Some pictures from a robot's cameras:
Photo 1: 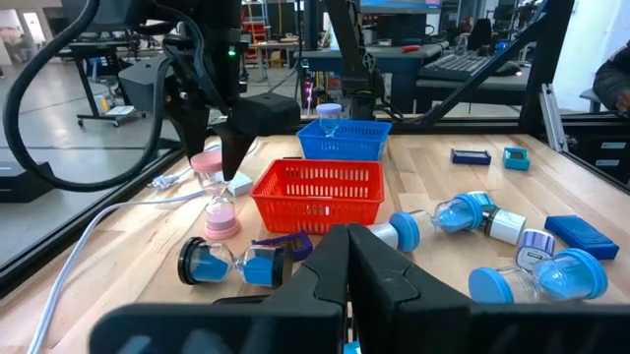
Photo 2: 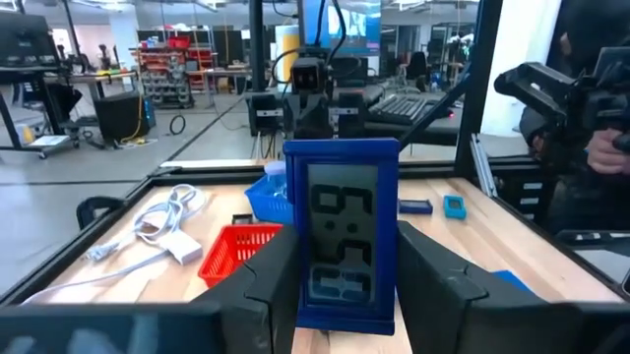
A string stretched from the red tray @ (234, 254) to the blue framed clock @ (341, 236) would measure 38.5 centimetres.
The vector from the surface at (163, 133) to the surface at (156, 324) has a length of 505.8 centimetres.
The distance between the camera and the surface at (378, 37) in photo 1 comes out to 123.1 centimetres.
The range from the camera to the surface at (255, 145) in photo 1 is 67.9 centimetres.
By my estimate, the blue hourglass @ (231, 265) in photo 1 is 32.1 centimetres from the camera.
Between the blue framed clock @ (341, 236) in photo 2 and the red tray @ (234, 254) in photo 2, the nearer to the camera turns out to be the blue framed clock.
